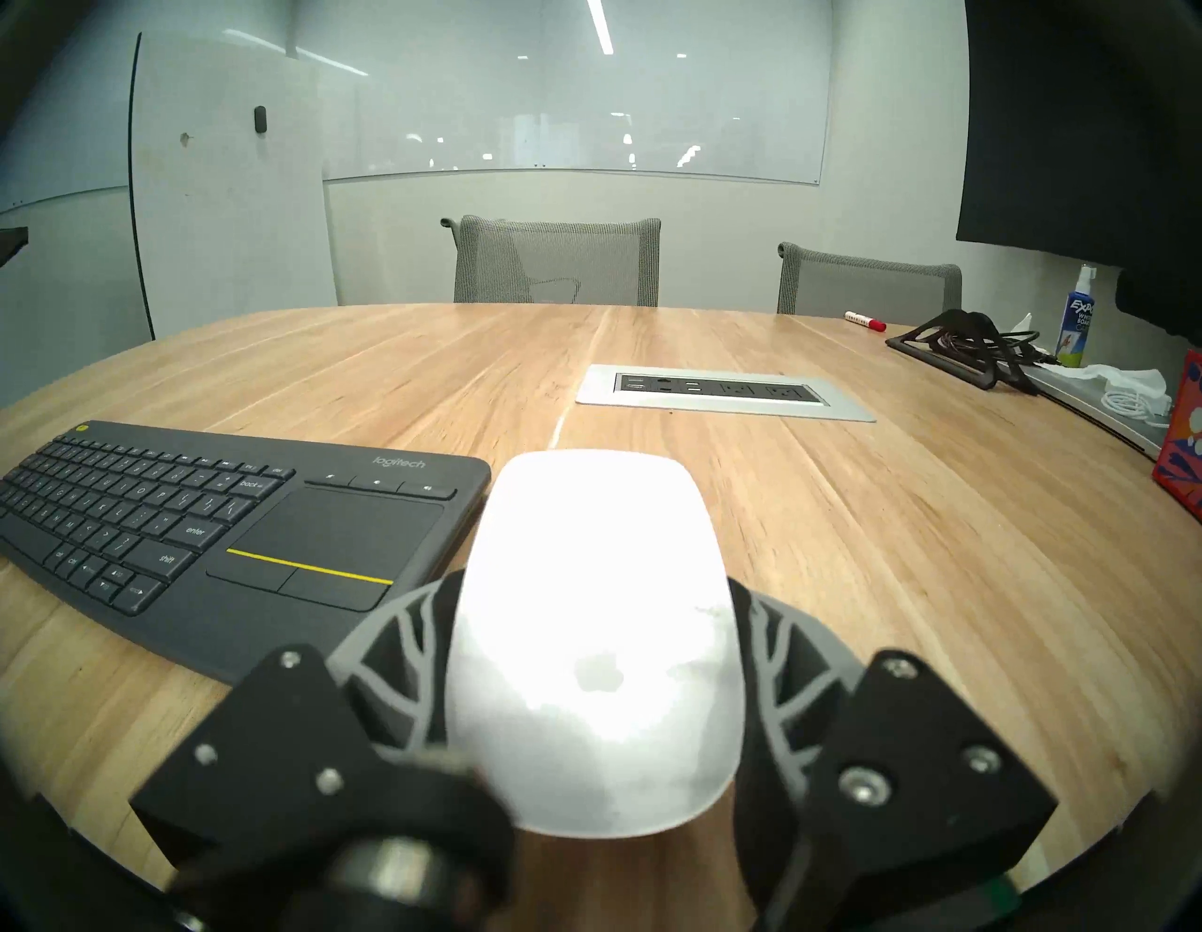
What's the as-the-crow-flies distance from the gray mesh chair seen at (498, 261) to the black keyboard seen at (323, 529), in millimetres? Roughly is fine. 963 millimeters
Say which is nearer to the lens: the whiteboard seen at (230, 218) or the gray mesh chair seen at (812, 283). the gray mesh chair
